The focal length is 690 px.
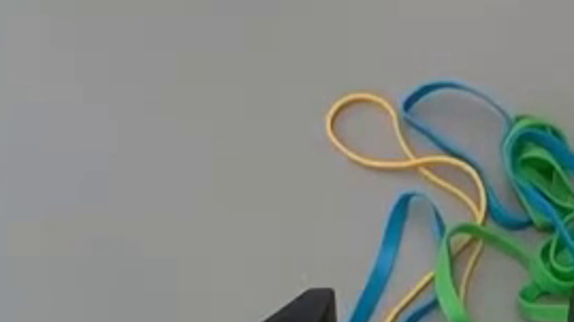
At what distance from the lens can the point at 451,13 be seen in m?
0.31

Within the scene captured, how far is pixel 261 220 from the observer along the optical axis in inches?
10.44

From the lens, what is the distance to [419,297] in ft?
0.78

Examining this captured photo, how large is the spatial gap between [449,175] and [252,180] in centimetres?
7.7

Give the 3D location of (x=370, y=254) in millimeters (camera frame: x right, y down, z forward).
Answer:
(31, 34, 251)

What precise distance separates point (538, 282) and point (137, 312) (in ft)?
0.47

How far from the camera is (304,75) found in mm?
300

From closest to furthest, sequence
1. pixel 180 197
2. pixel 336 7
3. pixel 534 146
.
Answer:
pixel 534 146 < pixel 180 197 < pixel 336 7

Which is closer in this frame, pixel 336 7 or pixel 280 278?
pixel 280 278

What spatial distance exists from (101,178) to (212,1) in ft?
0.33

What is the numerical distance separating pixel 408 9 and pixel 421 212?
0.342 ft

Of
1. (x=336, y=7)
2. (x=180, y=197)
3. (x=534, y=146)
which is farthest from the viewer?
(x=336, y=7)

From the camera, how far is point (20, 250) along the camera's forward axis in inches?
10.80

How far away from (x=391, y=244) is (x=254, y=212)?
54 millimetres

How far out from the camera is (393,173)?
0.27 meters

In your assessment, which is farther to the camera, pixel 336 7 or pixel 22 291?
pixel 336 7

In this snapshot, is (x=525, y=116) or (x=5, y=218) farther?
(x=5, y=218)

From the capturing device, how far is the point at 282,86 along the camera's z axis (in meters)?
0.30

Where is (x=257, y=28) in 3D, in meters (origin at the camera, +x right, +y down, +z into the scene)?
(-0.012, -0.059, 0.319)

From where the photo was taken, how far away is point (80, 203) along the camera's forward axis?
28.2 cm

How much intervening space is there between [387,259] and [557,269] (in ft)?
0.20

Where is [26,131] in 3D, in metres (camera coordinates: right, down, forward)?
(-0.106, -0.012, 0.306)

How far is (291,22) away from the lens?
1.042ft
